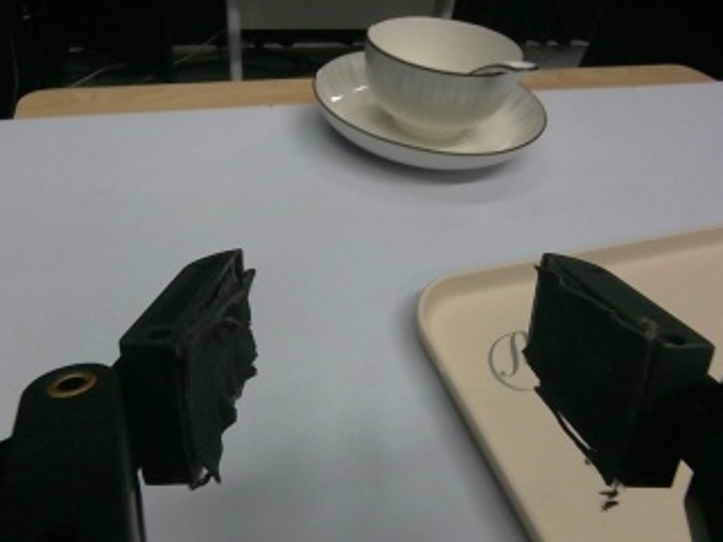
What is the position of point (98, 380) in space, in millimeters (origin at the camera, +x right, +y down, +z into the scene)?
(-37, 15, 66)

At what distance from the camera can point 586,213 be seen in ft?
1.132

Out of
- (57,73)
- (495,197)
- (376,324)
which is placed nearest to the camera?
(376,324)

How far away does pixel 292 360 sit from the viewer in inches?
8.85

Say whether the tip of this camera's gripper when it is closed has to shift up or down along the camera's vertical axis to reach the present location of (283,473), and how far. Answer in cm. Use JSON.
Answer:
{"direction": "down", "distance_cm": 7.1}

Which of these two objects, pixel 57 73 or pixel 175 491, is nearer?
pixel 175 491

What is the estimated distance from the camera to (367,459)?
19.5 cm

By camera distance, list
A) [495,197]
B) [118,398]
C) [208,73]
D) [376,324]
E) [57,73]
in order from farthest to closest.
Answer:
[208,73] → [57,73] → [495,197] → [376,324] → [118,398]

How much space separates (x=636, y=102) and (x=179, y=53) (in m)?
1.907

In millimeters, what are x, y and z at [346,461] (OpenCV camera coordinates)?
(-6, 76, 193)

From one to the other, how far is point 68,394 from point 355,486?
14.5 cm

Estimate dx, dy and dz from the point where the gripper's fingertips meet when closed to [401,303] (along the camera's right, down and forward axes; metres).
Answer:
(0.014, 0.011, 0.147)

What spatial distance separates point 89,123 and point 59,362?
0.719 feet

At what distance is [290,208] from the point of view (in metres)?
0.307

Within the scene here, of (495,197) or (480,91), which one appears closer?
(480,91)

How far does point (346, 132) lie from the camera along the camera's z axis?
1.111ft

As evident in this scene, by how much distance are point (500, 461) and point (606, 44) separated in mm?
1548

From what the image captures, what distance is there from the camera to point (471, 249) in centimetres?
29.9

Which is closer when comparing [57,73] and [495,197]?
[495,197]

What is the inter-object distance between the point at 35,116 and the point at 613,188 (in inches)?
18.13

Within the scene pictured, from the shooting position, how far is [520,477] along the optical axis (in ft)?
0.642

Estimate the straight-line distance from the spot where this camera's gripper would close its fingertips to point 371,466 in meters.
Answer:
0.107

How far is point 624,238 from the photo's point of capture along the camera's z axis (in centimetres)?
32.8

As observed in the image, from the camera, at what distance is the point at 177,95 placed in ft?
1.450

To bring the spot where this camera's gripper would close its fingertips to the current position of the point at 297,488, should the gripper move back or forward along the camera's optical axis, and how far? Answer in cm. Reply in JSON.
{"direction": "forward", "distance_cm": 7.0}

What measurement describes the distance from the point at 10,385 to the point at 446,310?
0.200 m

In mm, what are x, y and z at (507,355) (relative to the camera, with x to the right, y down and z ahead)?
(70, 41, 238)
